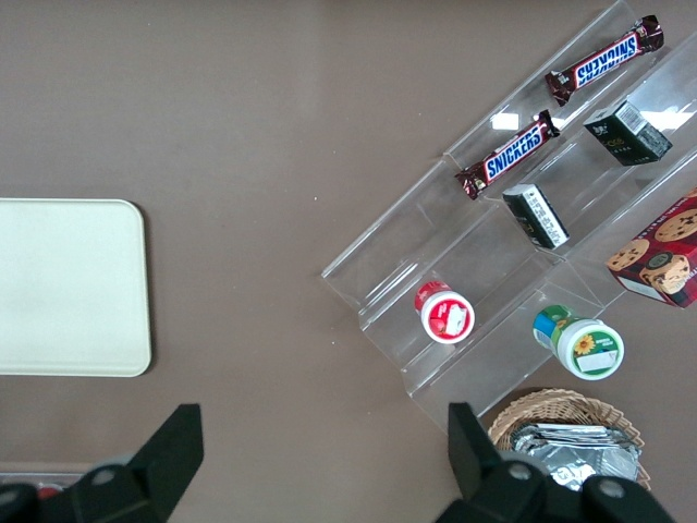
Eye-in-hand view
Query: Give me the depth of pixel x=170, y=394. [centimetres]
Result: 64.6cm
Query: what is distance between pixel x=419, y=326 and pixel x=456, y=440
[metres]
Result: 0.470m
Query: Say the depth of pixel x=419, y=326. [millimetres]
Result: 591mm
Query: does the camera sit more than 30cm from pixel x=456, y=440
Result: nope
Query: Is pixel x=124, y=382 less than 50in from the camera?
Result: yep
